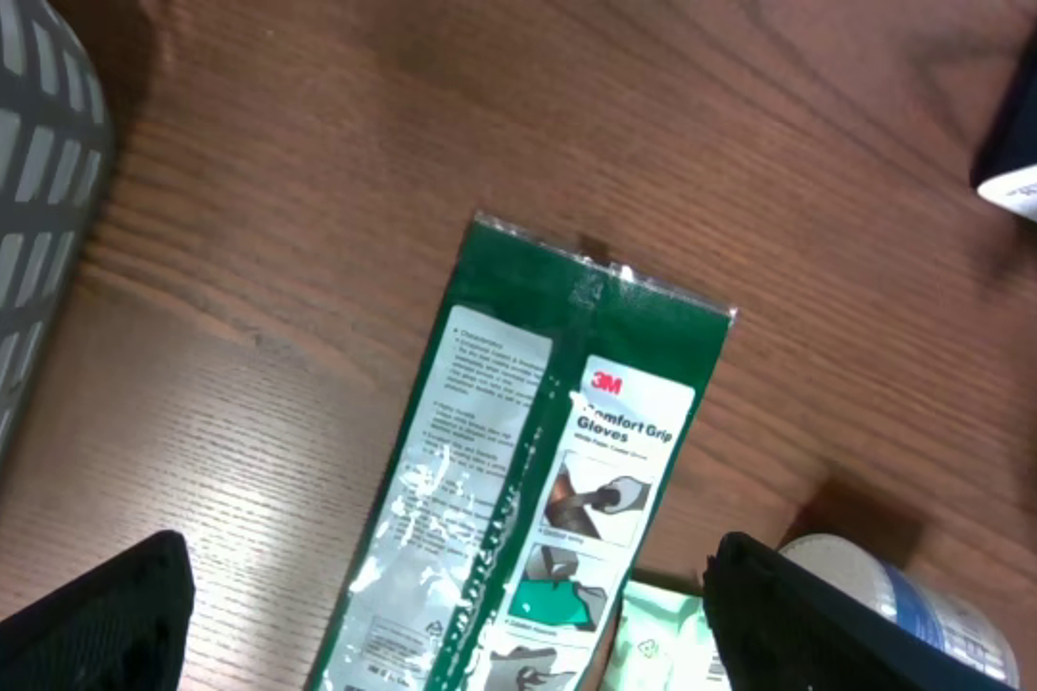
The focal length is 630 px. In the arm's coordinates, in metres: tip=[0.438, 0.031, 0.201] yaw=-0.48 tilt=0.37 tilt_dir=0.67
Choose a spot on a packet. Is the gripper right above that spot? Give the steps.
Packet: pixel (573, 348)
Where the gripper would land: (379, 365)
Offset right in the image ≈ 0.091 m
Offset up in the image ≈ 0.009 m
Image right, in the arm's axes = (cos(yaw), sin(yaw)) = (cos(-0.48), sin(-0.48)) = (0.887, -0.462)
Image up, in the arm's axes = (-sin(yaw), cos(yaw)) = (0.462, 0.887)
Move = offset right · image right + offset up · image up = 0.091 · (0.887, -0.462) + 0.009 · (0.462, 0.887) = (0.085, -0.034) m
Goal = tip + move = (0.438, 0.031) + (0.085, -0.034) = (0.523, -0.003) m
Length of the move = √(0.085² + (-0.034)²) = 0.092 m
Lined up (within 0.02 m)? 0.092 ≥ 0.02, so no
